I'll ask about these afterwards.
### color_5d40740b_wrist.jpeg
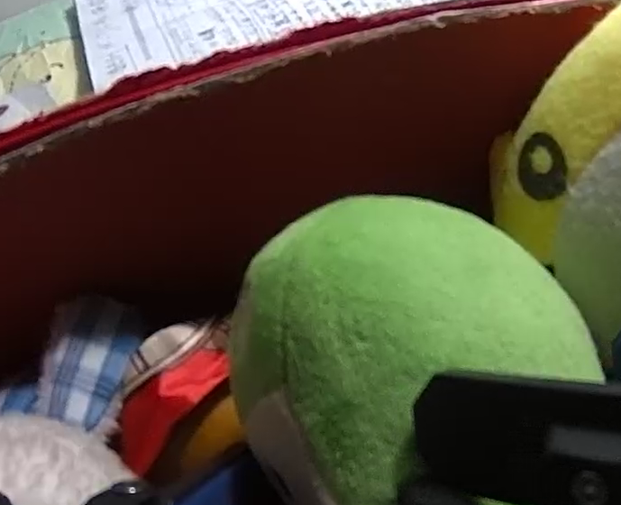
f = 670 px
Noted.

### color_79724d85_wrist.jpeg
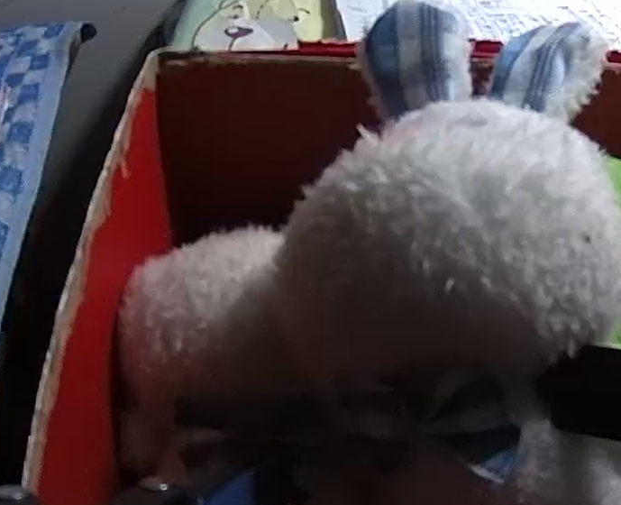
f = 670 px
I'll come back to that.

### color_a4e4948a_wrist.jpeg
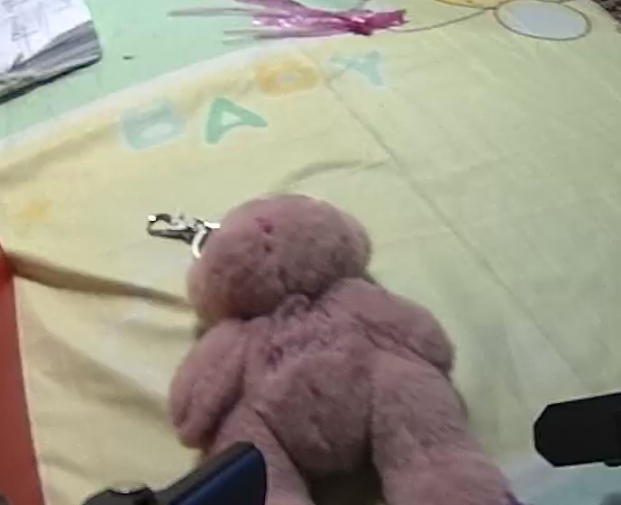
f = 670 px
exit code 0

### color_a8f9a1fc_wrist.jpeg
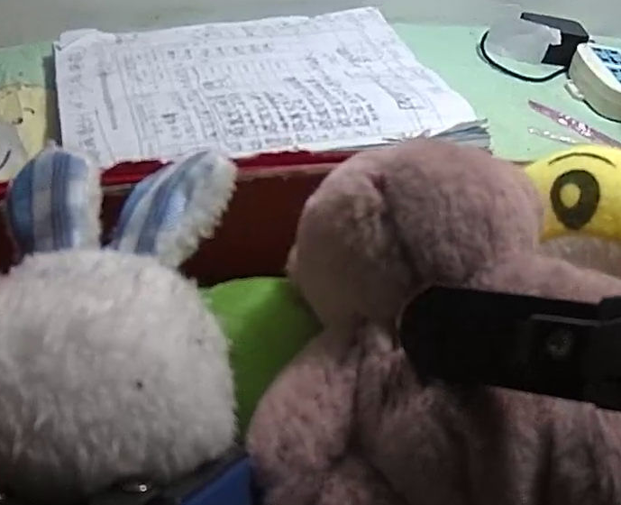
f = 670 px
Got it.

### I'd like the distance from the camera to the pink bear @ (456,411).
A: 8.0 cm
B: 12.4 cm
B: 12.4 cm

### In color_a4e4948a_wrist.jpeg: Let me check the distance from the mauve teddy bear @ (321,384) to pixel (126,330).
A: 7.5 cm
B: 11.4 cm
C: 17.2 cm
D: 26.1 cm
B: 11.4 cm

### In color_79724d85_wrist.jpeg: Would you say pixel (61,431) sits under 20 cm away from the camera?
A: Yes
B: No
A: Yes

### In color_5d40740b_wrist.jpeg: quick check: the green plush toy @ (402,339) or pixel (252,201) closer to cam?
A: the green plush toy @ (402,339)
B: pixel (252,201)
A: the green plush toy @ (402,339)

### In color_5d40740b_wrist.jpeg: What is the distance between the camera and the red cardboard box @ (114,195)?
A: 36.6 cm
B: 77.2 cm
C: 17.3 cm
C: 17.3 cm

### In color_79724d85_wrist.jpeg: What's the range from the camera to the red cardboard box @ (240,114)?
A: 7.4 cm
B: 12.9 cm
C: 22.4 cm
C: 22.4 cm

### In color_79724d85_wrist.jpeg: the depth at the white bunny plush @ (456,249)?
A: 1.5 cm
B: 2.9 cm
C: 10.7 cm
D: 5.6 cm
C: 10.7 cm

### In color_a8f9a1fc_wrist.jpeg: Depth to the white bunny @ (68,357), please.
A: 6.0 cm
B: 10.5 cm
B: 10.5 cm

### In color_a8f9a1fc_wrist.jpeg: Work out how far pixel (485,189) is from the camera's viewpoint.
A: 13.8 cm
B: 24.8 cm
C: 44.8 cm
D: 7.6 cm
A: 13.8 cm

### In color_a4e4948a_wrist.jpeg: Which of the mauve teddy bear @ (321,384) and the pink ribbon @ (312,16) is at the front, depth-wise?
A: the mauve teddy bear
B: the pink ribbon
A: the mauve teddy bear

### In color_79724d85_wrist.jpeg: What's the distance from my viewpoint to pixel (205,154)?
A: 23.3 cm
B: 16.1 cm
A: 23.3 cm

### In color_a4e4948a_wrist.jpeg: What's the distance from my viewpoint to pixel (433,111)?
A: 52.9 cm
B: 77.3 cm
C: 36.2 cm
C: 36.2 cm

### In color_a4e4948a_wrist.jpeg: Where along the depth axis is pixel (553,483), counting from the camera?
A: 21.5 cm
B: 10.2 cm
A: 21.5 cm

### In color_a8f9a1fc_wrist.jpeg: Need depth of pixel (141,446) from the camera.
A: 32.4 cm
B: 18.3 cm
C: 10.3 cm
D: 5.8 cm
C: 10.3 cm

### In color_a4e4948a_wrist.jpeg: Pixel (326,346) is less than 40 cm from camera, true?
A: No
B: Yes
B: Yes

